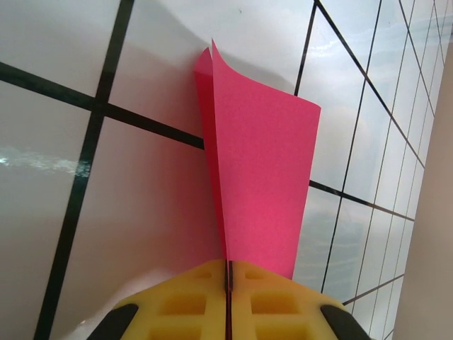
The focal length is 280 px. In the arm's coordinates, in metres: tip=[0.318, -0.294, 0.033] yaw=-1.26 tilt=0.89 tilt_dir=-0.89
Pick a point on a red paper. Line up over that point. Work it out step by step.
Red paper: at (260, 129)
Where the gripper would land: (182, 252)
Error right in the picture ≈ 0.037 m
Error up in the picture ≈ 0.046 m
Picture right, in the arm's axes = (cos(yaw), sin(yaw)) = (cos(-1.26), sin(-1.26)) = (0.306, -0.952)
Picture up, in the arm's axes = (-sin(yaw), cos(yaw)) = (0.952, 0.306)
Move = error right × picture right + error up × picture up = 0.037 × (0.306, -0.952) + 0.046 × (0.952, 0.306) = (0.055, -0.021) m
Target = tip + move = (0.318, -0.294) + (0.055, -0.021) = (0.373, -0.315) m
Length of the move = √(0.055² + (-0.021)²) = 0.059 m
Already lined up (within 0.02 m)? 0.059 ≥ 0.02, so no
